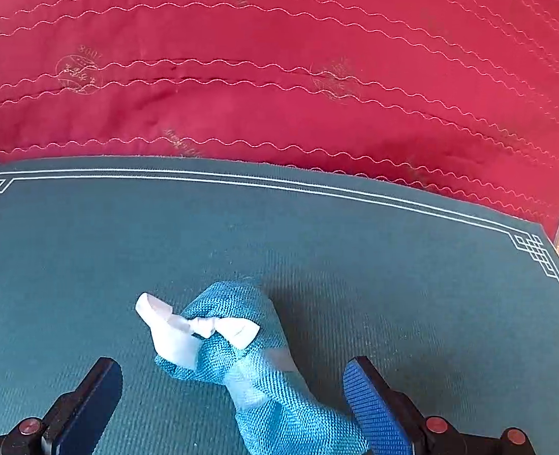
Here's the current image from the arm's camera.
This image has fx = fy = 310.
As for the red quilted bedcover at pixel column 233, row 44 and the point at column 177, row 246, the farther away is the red quilted bedcover at pixel column 233, row 44.
Measured from the camera, the teal mat at pixel column 30, row 273 is one hundred sixty-one millimetres away.
The range from the camera to the point at column 445, row 222 is two hundred eighty-one millimetres.
